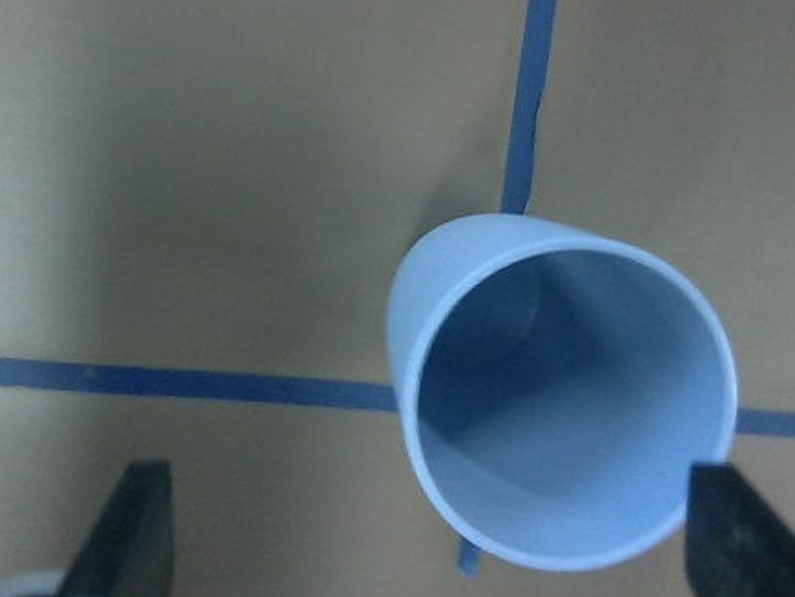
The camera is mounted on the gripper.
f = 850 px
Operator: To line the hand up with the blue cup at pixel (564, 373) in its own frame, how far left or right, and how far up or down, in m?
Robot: 0.057 m right; 0.022 m down.
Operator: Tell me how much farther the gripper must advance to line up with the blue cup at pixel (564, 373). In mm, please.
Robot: 124 mm.
